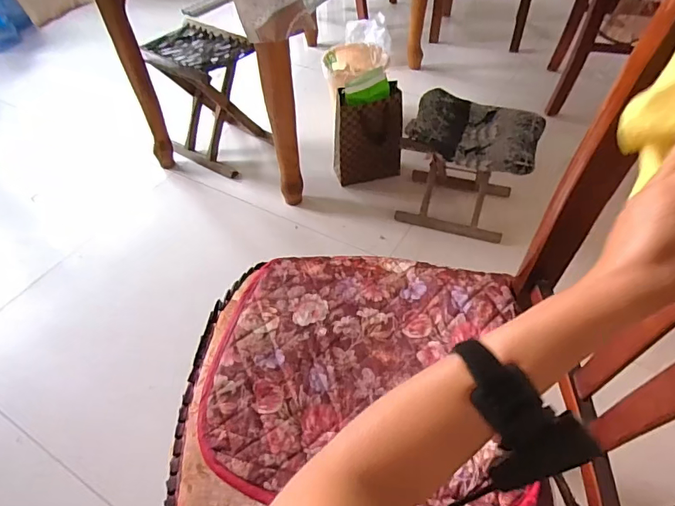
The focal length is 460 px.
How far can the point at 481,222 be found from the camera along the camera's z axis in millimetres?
1253

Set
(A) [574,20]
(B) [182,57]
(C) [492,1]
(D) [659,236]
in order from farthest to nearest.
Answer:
(C) [492,1] → (A) [574,20] → (B) [182,57] → (D) [659,236]

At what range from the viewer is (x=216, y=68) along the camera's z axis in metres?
1.333

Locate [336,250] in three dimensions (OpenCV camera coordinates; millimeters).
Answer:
(-4, -6, 1264)

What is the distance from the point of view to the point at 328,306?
2.113ft

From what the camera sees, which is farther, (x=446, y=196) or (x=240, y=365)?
(x=446, y=196)

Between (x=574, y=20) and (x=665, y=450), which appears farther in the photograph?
(x=574, y=20)

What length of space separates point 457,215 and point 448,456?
1019mm

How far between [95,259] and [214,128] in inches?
21.88

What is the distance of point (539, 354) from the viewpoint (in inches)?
11.21

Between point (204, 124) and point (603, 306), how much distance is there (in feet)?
4.687

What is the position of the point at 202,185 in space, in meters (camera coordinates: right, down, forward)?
(-0.421, -0.210, 1.432)

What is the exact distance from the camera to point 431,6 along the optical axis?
182.4 cm

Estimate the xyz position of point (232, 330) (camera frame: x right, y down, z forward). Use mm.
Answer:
(-141, 105, 619)

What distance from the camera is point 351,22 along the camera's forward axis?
79.90 inches

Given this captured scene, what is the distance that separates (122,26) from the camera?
3.845 ft

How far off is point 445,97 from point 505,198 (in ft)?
1.111

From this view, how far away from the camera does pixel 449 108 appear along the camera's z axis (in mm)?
1190

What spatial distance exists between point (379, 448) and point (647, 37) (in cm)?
39.4

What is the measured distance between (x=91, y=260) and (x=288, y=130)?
0.640 meters

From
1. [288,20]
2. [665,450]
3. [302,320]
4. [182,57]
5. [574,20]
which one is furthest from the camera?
[574,20]

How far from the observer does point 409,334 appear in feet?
2.008

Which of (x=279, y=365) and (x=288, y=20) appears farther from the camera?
(x=288, y=20)
